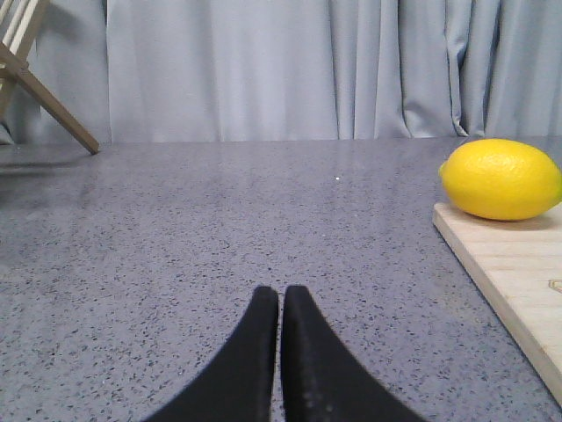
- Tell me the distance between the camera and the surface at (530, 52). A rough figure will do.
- 66 centimeters
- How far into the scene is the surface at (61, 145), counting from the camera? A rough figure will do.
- 71 centimeters
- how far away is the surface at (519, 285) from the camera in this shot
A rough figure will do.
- 27 centimeters
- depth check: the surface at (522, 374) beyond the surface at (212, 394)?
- yep
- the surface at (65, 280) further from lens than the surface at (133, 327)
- yep
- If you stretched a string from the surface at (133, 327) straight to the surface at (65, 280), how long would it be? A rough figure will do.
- 9 centimeters
